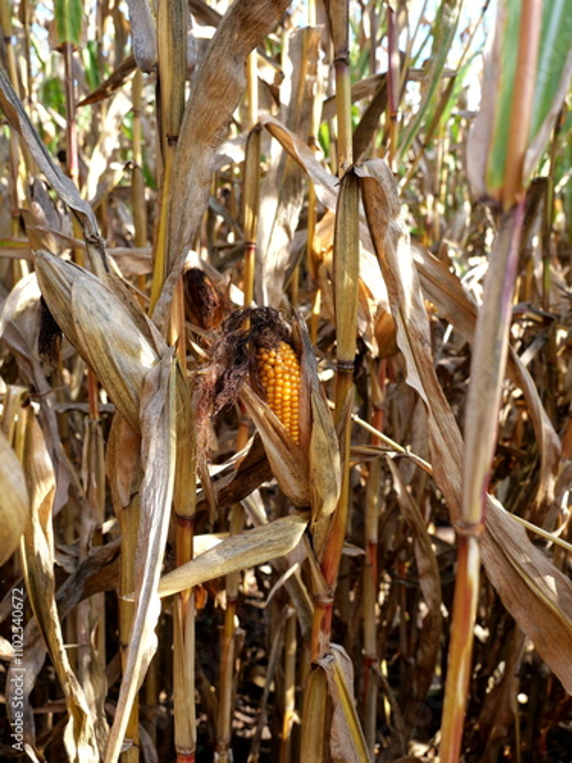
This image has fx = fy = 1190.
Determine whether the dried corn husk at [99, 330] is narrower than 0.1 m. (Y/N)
Y

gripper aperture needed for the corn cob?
about 0.04 m

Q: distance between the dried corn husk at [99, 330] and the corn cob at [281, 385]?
about 0.20 m

